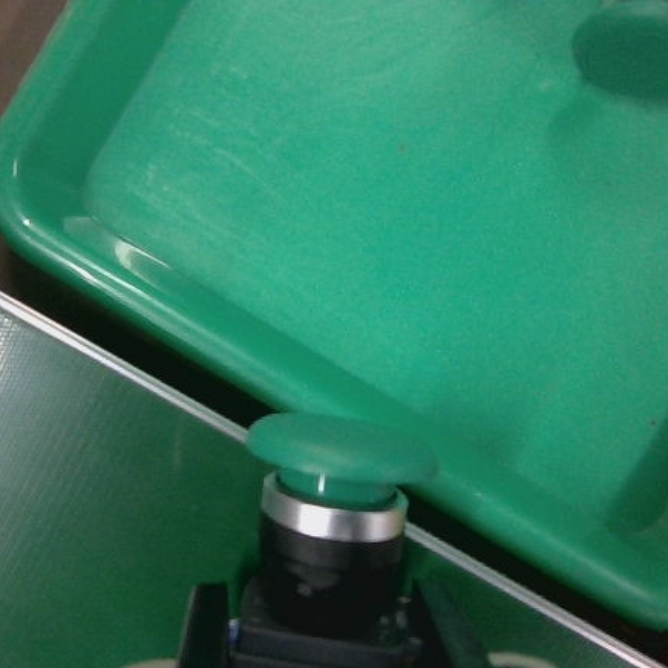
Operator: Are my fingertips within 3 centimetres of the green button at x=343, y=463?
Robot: no
